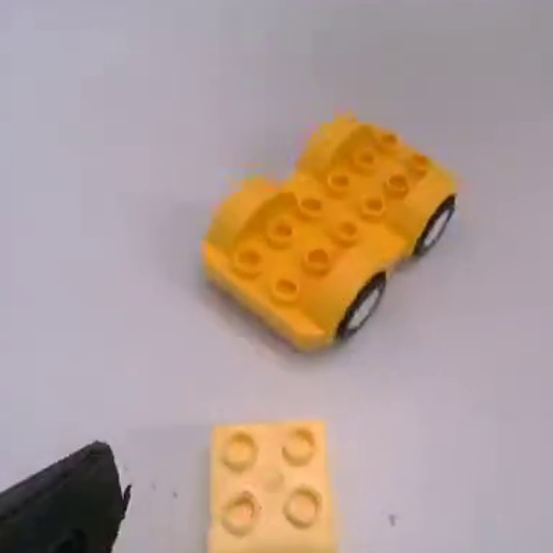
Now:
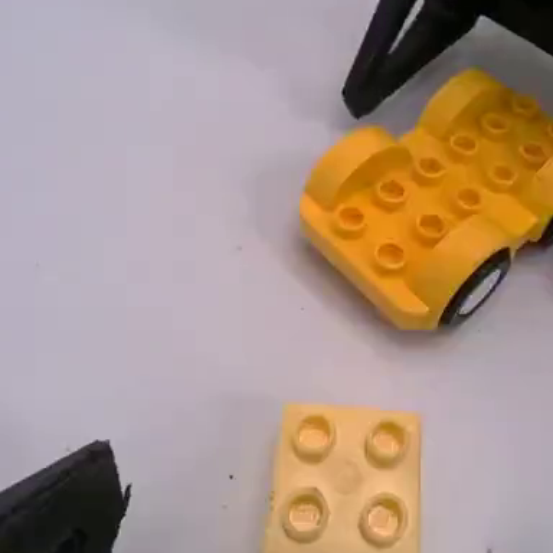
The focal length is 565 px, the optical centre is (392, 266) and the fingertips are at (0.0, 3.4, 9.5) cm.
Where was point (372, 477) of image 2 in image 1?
[291, 474]
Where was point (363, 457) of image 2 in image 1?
[282, 460]
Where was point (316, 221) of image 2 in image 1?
[219, 264]
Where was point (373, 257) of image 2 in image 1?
[271, 291]
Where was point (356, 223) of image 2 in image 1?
[254, 264]
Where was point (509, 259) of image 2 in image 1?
[385, 280]
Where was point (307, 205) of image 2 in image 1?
[209, 251]
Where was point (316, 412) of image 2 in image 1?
[239, 429]
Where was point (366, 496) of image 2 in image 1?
[288, 490]
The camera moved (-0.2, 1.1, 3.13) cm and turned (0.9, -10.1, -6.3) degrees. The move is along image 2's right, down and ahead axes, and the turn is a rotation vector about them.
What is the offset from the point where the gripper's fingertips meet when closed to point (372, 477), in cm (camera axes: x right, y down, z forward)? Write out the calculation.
Match in image 1: (291, 474)
Lens distortion: small
With the camera's turn undone = (291, 474) rotated by (-0.9, 10.1, 6.3) degrees = (369, 473)
Disparity in y = 473 - 477 = -4 px, too small to triangulate
Depth by eye ≈ 12.1 cm
Right of the camera = (x - centre x) × depth / focal length = (372 - 392) × 12.1 / 565 = -0.4 cm
Down from the camera = (y - centre y) × depth / focal length = (477 - 266) × 12.1 / 565 = 4.5 cm
From the fingertips = (right, down, depth) - fingertips = (-0.4, 4.5, 12.1) - (0.0, 3.4, 9.5) = (-0.4, 1.1, 2.6) cm
If I closed now, would that point be between the fingertips? no
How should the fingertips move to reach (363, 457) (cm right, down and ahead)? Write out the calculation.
Match in image 1: (282, 460)
Lens distortion: small
With the camera's turn undone = (282, 460) rotated by (-0.9, 10.1, 6.3) degrees = (362, 458)
Disparity in x = 362 - 363 = -1 px, too small to triangulate
Depth by eye ≈ 12.3 cm
Right of the camera = (x - centre x) × depth / focal length = (363 - 392) × 12.3 / 565 = -0.6 cm
Down from the camera = (y - centre y) × depth / focal length = (457 - 266) × 12.3 / 565 = 4.2 cm
From the fingertips = (right, down, depth) - fingertips = (-0.6, 4.2, 12.3) - (0.0, 3.4, 9.5) = (-0.6, 0.8, 2.8) cm
If I closed now, would that point be between the fingertips? no
